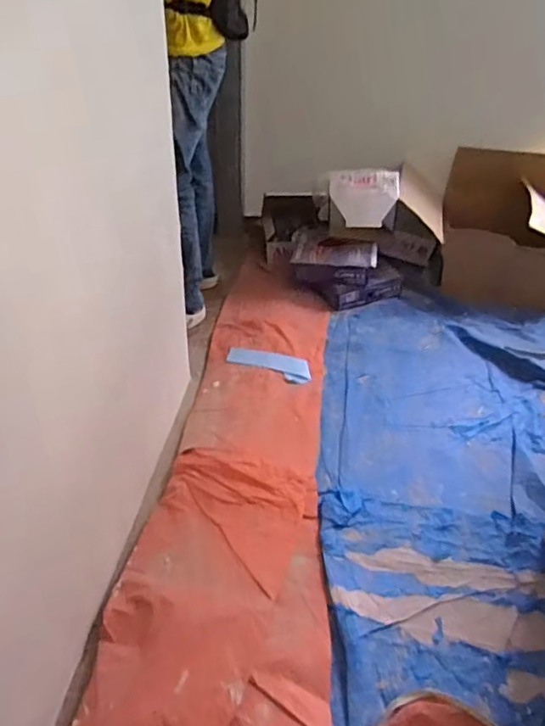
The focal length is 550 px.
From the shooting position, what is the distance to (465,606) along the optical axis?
102.8cm

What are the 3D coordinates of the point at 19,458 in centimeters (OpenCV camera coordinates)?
(-31.8, 12.0, 68.9)

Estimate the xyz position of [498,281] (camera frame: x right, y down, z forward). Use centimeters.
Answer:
(76.0, -27.5, 184.6)

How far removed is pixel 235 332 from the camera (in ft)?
5.495

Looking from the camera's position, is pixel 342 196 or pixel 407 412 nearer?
pixel 407 412

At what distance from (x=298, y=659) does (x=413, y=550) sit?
34.1 centimetres

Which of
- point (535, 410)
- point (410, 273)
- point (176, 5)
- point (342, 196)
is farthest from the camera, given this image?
point (410, 273)

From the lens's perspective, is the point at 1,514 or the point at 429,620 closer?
the point at 1,514

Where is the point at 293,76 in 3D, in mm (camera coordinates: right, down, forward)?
(74, -1026, 1967)

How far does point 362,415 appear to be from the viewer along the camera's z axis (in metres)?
1.430

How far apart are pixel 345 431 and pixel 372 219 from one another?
0.776 m

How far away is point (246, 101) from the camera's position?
6.640 ft

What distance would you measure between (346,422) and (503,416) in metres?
0.423

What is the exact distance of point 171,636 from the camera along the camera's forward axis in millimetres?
935

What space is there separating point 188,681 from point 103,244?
2.310 ft

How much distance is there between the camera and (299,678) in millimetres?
905

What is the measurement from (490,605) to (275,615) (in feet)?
1.312

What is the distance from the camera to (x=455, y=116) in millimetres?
2116

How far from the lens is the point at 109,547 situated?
1.001 metres

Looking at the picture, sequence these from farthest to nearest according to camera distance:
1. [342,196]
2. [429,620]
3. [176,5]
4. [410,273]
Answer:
[410,273], [342,196], [176,5], [429,620]

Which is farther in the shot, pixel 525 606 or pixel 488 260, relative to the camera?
pixel 488 260

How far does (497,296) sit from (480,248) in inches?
6.85

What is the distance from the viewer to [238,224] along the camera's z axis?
2.348m
